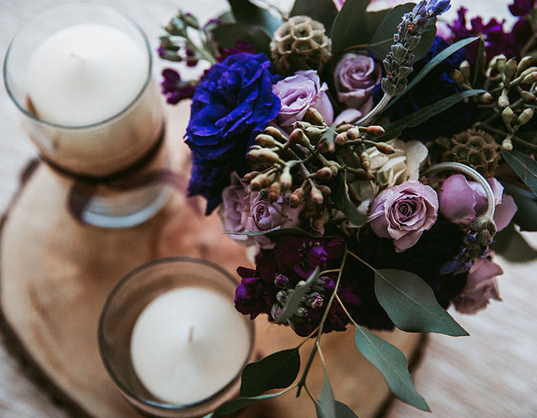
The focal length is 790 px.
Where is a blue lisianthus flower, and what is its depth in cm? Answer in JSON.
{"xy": [228, 120], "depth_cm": 30.1}
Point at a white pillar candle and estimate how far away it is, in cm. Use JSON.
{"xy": [93, 98], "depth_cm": 39.2}
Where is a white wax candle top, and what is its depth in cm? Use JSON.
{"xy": [189, 344], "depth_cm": 38.5}
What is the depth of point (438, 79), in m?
0.32
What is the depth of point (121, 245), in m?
0.43
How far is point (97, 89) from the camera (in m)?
0.39
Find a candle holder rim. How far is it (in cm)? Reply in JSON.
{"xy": [117, 290], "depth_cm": 37.8}
